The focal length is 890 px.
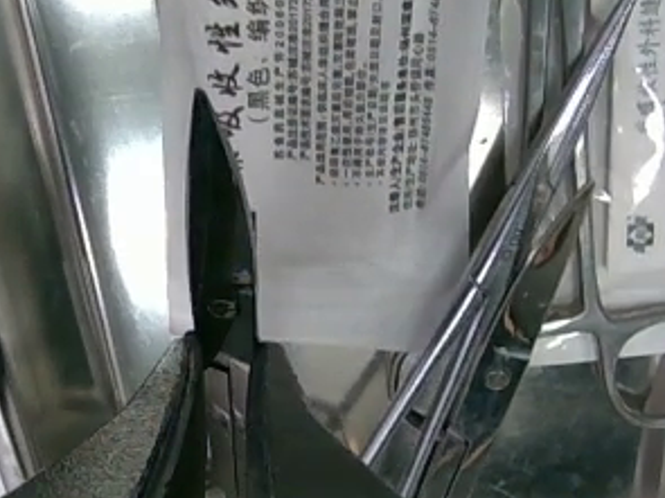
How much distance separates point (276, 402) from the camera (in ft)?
0.36

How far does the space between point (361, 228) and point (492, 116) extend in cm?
3.1

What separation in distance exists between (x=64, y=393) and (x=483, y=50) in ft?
0.34

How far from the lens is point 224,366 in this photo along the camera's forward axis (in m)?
0.13

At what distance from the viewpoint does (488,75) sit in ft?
0.50

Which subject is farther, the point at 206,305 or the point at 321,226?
the point at 321,226

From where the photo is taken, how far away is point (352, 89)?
152mm

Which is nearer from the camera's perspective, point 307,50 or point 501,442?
point 307,50

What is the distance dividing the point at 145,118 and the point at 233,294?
0.04 metres

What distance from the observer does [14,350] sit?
146 millimetres

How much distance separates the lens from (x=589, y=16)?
0.493 feet

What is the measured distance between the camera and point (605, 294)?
0.578ft

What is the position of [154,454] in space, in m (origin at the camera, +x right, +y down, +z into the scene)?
(-0.019, 0.022, 0.093)

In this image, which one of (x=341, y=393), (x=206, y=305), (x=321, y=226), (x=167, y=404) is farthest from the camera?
(x=341, y=393)

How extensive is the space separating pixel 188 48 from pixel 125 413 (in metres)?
0.07

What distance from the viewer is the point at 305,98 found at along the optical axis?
152 mm

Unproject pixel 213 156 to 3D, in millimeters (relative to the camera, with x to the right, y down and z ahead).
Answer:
(-19, -15, 143)

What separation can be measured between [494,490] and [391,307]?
5.7cm

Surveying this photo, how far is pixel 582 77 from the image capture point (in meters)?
0.15

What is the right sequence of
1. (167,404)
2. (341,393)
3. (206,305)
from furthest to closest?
(341,393), (206,305), (167,404)

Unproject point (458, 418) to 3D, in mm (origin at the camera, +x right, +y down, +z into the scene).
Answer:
(26, 36, 189)

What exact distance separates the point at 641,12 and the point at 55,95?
0.10 metres

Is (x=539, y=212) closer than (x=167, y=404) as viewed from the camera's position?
No
